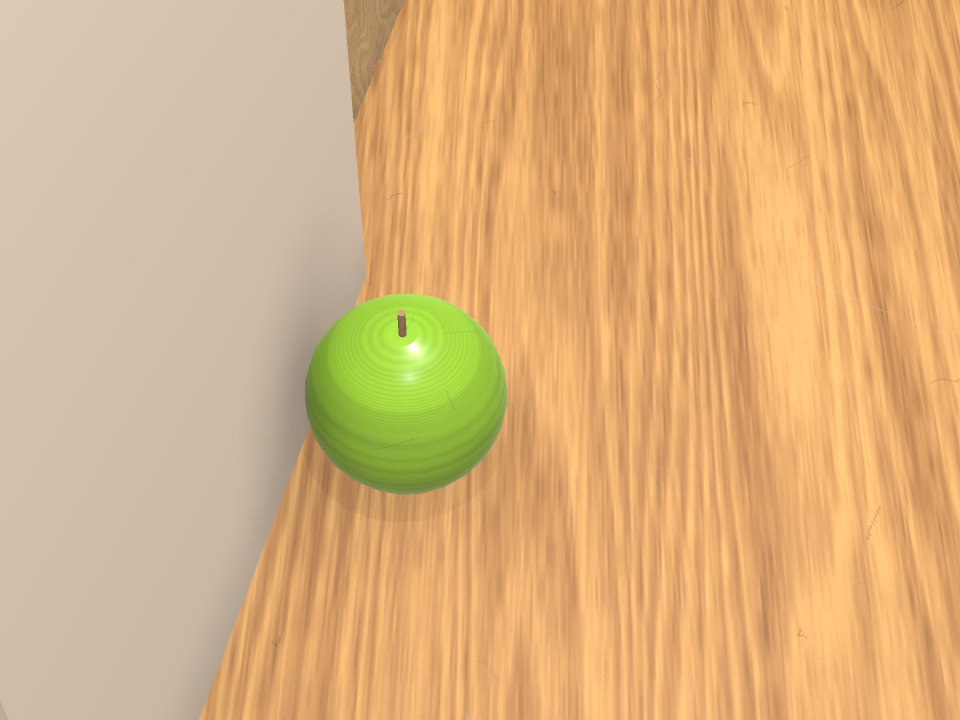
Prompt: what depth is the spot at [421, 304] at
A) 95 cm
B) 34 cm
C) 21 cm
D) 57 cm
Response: D

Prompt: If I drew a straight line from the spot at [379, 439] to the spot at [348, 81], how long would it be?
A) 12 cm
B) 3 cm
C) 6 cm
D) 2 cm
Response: A

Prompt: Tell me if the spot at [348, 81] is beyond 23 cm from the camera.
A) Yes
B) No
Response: A

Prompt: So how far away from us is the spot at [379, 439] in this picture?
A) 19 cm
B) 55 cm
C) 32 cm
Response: B

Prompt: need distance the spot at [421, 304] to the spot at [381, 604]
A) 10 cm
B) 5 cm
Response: A

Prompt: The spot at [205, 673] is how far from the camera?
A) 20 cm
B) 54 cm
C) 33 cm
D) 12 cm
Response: B

